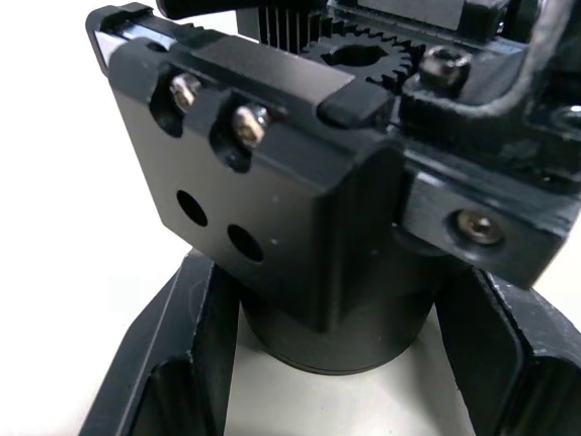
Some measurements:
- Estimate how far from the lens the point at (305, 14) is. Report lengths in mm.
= 66
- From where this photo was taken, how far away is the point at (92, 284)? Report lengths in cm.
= 10.4
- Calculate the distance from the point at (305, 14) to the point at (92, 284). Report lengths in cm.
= 8.3
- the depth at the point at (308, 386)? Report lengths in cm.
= 8.6
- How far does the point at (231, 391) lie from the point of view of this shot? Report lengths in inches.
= 3.4
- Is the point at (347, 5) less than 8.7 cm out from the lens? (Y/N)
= Y
